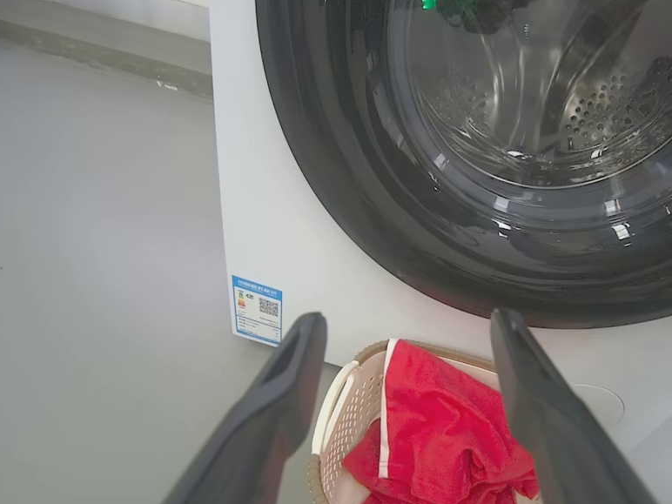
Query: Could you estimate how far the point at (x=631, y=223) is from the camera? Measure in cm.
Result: About 36.9 centimeters.
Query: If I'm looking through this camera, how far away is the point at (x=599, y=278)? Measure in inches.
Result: About 15.0 inches.
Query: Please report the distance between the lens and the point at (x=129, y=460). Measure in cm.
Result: About 47.9 centimeters.
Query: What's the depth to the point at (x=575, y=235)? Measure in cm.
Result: About 39.3 centimeters.
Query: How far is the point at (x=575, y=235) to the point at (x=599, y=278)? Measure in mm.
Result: About 49 millimeters.
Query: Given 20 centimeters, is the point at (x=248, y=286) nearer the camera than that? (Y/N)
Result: N.
